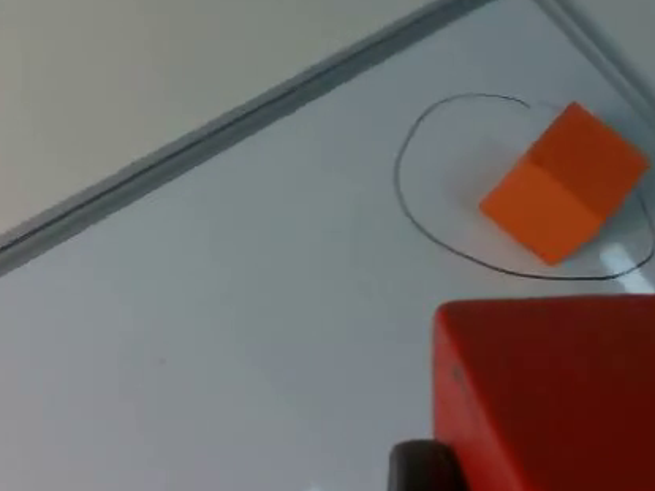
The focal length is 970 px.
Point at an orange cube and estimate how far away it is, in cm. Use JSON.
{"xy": [578, 173], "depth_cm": 46.5}
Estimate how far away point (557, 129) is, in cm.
47.4
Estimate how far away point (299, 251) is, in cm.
46.9
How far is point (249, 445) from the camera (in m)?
0.42
